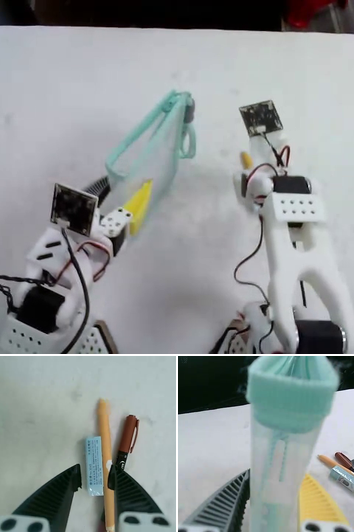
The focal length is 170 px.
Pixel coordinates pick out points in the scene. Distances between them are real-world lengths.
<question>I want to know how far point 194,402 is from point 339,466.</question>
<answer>about 63.8 cm</answer>
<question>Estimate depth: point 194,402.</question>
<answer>about 71.1 cm</answer>
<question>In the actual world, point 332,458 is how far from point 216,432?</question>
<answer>about 27.2 cm</answer>
